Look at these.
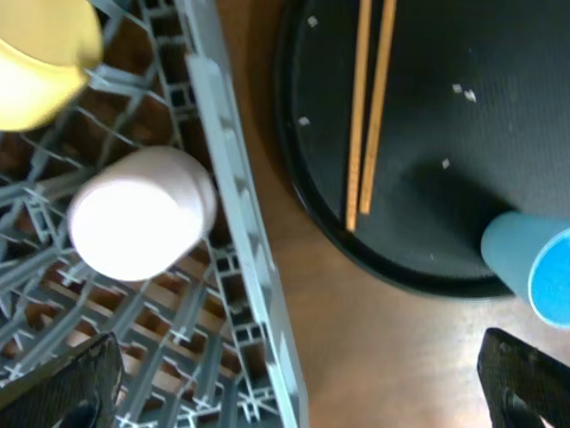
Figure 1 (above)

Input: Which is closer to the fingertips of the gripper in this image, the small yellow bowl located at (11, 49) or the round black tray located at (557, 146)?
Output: the small yellow bowl
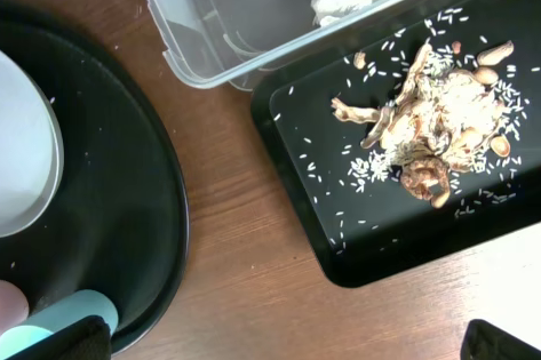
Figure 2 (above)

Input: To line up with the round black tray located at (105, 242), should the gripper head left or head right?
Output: left
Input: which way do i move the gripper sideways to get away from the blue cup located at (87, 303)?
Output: right
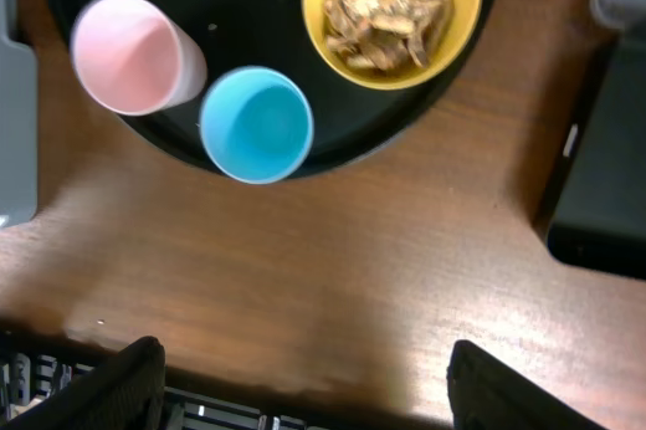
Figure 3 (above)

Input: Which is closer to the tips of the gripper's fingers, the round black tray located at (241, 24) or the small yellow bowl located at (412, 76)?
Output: the small yellow bowl
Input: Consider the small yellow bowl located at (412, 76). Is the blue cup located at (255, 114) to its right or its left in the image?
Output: left
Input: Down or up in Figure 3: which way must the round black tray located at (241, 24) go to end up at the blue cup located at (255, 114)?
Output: down
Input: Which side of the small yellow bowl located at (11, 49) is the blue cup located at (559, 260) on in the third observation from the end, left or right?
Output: right
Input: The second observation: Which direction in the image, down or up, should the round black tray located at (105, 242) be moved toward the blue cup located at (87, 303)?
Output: down
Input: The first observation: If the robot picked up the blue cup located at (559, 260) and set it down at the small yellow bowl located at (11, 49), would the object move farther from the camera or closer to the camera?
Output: closer
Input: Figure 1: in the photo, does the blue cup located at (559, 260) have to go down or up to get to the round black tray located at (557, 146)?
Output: up
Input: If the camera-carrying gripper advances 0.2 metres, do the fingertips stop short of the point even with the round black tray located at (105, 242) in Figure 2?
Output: yes
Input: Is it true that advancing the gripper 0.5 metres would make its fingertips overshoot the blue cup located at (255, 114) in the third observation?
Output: yes
